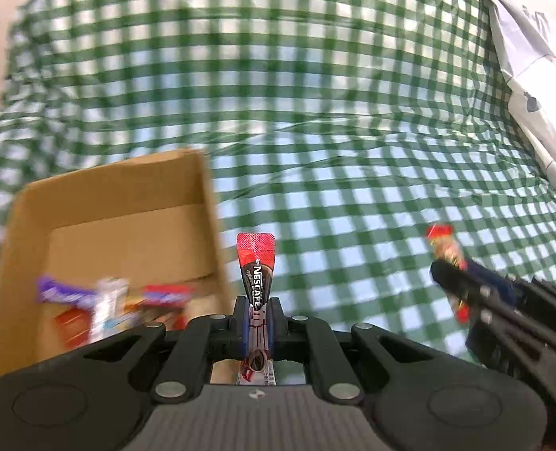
From the look of it, the spot at 371,103 is 24.4 in from the camera.
In this photo, of the spot at 33,94 and the spot at 18,314, the more distant one is the spot at 33,94.
Between the spot at 70,225 and the spot at 383,160, the more distant from the lens is the spot at 383,160.
The distance between the camera and the spot at 441,47 comes out to 22.3 in.
The camera depth at the spot at 309,164 is 20.9 in.
